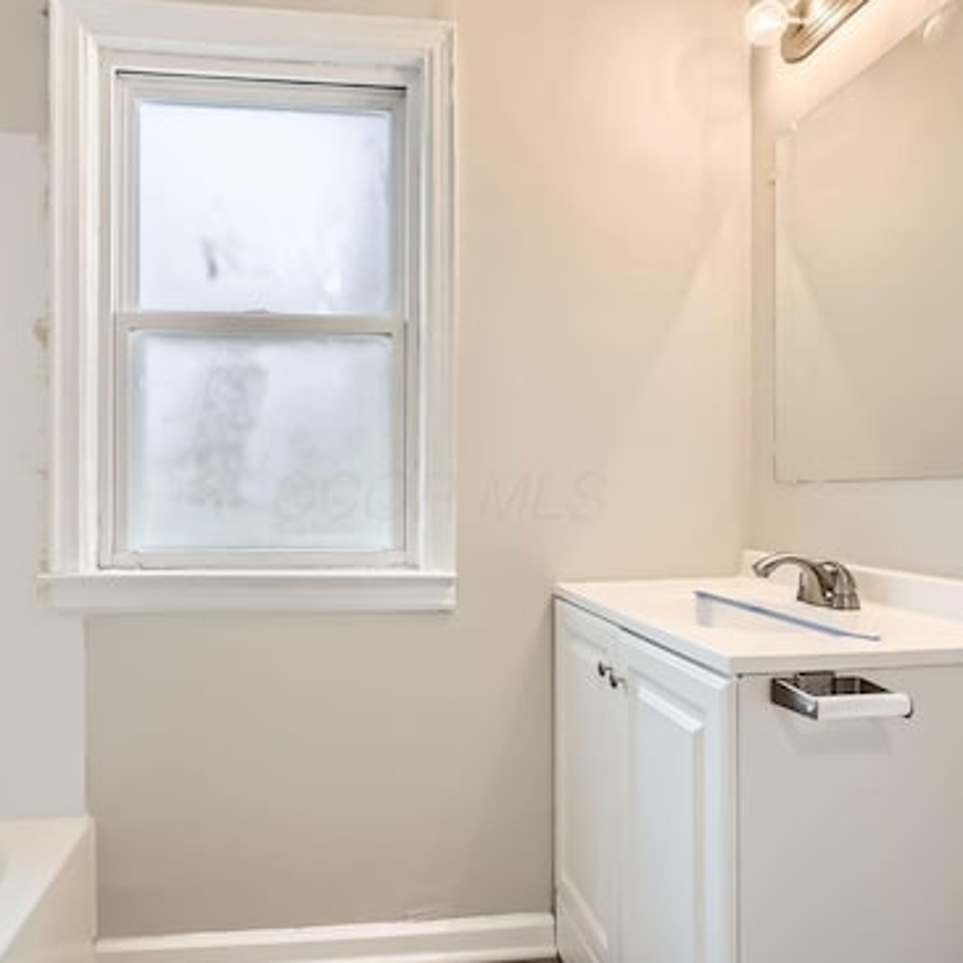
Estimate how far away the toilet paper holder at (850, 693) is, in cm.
100.1
